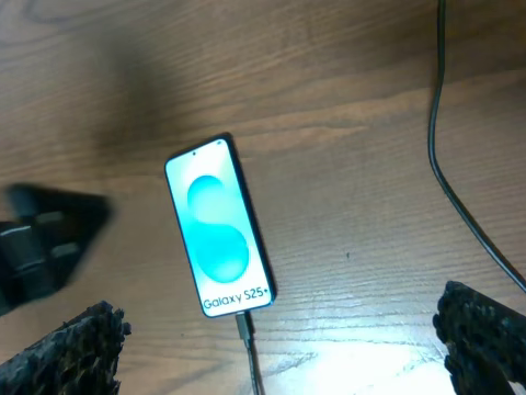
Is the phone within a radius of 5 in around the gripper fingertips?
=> No.
